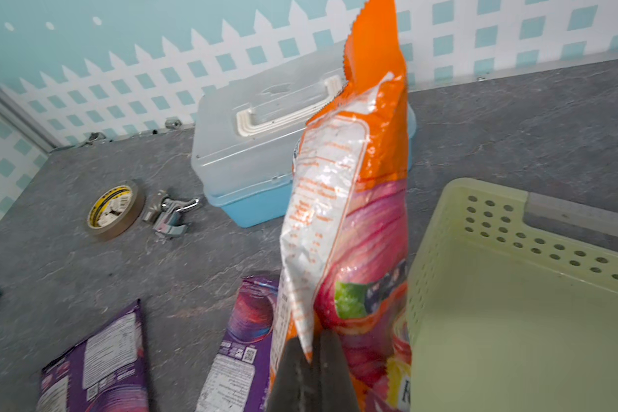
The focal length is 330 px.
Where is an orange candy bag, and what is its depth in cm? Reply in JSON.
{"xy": [342, 285], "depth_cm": 8.9}
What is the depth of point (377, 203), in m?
0.09
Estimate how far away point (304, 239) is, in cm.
9.1
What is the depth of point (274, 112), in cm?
39.3
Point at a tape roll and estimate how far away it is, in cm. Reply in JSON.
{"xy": [112, 215], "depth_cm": 54.3}
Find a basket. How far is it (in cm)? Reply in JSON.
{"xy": [599, 363], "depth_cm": 26.3}
